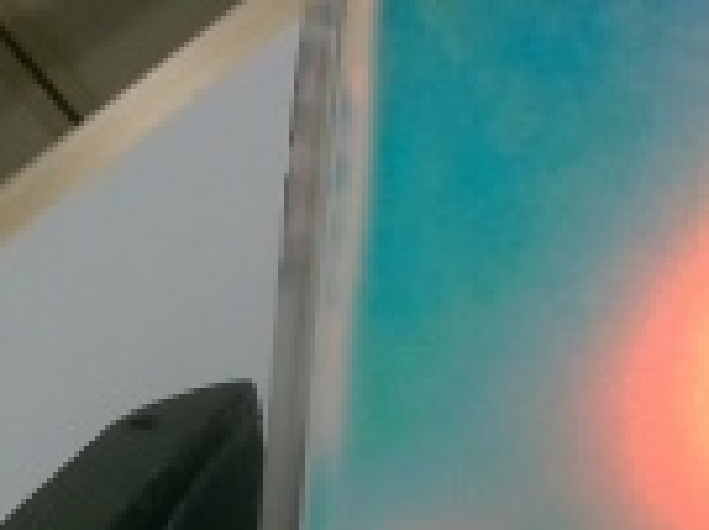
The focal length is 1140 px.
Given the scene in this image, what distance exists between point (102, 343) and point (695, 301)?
245mm

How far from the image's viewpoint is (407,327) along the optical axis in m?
0.093

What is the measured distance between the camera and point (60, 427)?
11.64 inches

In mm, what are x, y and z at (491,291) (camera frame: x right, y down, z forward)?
(11, 2, 92)

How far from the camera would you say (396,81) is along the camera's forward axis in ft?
0.330

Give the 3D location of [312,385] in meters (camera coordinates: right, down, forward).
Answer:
(-0.003, 0.010, 0.093)

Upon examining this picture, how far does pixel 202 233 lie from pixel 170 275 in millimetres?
16

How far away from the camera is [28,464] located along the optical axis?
292 mm

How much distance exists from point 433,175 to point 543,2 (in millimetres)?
19

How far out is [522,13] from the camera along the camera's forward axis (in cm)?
10.1

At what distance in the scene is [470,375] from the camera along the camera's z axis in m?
0.090

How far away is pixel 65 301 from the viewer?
34.1 centimetres

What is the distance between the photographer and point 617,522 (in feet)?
0.275

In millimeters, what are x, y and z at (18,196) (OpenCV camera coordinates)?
(-123, -24, 470)

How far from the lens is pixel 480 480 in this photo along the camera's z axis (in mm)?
87
